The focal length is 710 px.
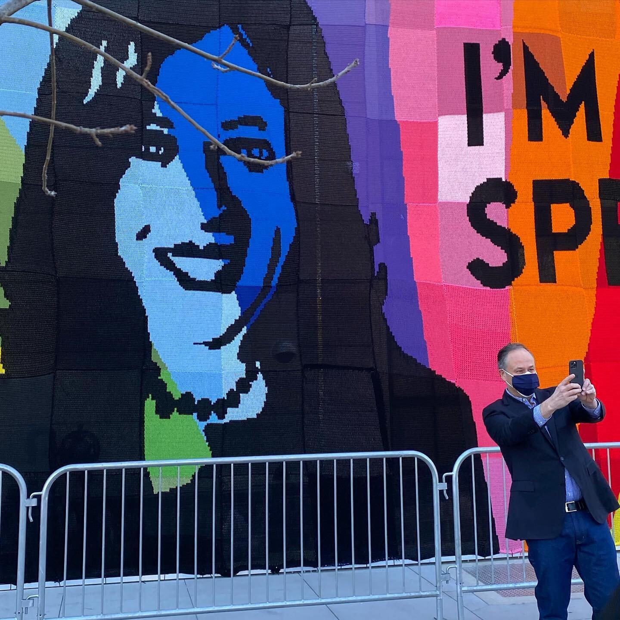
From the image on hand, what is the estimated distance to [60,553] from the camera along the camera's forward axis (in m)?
5.45

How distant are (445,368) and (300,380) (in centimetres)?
133

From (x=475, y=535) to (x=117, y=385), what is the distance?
309 centimetres

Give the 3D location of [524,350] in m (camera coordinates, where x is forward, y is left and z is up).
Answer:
(3.81, -1.16, -0.22)

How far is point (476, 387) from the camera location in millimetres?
6402

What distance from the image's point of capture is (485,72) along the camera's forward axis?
22.5 feet

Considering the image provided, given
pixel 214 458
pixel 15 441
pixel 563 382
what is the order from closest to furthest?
pixel 563 382
pixel 214 458
pixel 15 441

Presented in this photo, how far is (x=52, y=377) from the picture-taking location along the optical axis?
5691mm

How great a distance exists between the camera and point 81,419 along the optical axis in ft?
18.7

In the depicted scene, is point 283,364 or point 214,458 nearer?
point 214,458

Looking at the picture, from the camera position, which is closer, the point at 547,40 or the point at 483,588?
the point at 483,588

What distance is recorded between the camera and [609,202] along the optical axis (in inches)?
270

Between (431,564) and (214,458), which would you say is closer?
(214,458)

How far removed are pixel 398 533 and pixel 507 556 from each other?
128 centimetres

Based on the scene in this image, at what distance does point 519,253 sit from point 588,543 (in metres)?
3.64

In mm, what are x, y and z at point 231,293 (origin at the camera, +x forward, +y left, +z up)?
(6117, 675, 140)

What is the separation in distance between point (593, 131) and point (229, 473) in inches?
187

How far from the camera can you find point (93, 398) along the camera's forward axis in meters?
5.75

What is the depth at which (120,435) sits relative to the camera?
5.76m

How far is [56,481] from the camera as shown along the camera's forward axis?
554 centimetres

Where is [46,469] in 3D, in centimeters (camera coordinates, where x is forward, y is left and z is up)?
(558, 208, -125)

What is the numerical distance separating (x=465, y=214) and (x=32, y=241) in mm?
3823

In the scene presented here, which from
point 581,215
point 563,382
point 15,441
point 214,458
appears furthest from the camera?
point 581,215
